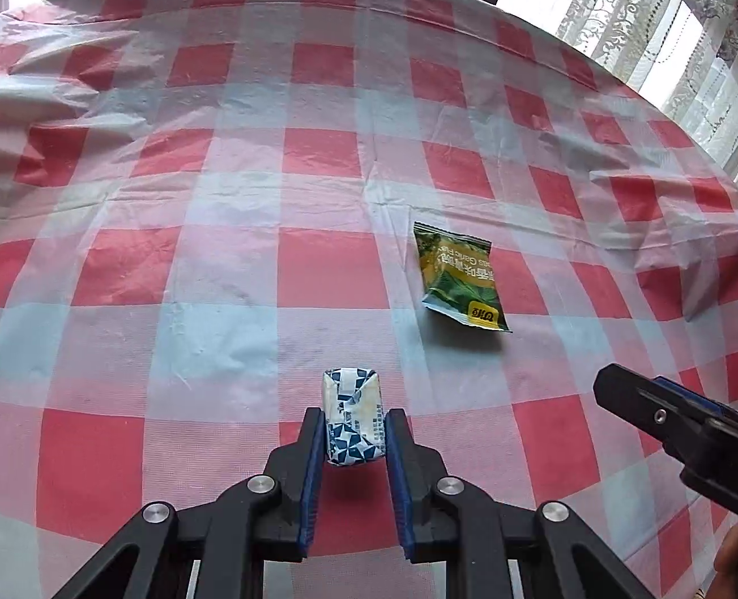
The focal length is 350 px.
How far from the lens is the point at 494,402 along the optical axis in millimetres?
158

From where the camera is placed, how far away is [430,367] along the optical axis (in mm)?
162

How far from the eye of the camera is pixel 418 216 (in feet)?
0.746

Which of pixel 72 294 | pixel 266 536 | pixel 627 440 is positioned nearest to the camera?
pixel 266 536

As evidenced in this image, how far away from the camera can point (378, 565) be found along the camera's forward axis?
4.10 inches

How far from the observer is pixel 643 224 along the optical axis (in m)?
0.282

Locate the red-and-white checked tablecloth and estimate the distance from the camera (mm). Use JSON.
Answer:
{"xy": [144, 289], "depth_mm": 147}

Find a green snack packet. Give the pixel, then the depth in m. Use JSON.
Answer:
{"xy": [458, 286], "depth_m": 0.178}

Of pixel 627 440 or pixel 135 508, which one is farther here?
pixel 627 440

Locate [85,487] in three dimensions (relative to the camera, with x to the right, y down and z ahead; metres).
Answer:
(-0.112, 0.072, 0.088)

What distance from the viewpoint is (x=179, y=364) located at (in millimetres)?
131

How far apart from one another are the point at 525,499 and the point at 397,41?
0.387 m

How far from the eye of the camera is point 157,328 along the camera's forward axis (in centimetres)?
13.7

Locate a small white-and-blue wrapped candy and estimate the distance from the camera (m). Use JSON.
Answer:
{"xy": [352, 416], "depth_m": 0.108}

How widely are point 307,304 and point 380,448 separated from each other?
84mm

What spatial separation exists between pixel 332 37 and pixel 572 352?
33.6 centimetres

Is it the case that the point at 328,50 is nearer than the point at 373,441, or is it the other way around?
the point at 373,441

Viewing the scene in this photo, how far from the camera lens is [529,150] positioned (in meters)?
0.304

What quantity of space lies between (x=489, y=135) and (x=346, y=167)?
0.156 meters

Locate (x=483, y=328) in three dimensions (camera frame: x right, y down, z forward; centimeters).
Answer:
(6.3, 1.5, 18.3)
